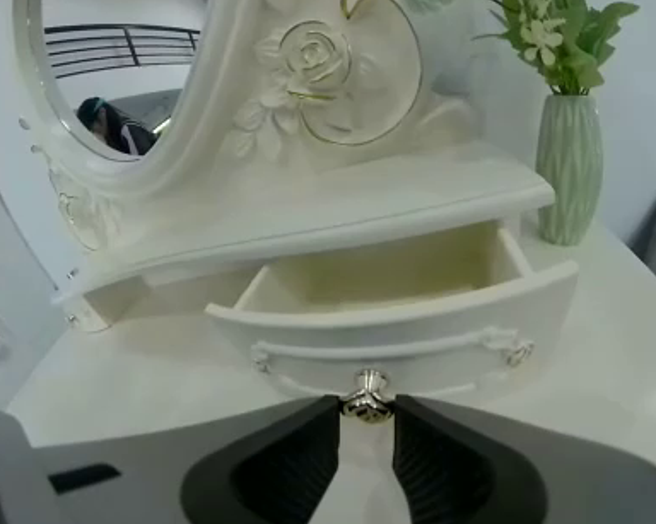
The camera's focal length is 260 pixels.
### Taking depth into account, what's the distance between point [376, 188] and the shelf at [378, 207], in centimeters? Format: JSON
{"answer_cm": 3.2}

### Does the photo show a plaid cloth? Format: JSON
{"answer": false}

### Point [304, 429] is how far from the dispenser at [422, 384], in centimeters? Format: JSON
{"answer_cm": null}

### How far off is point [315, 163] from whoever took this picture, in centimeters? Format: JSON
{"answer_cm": 24.3}

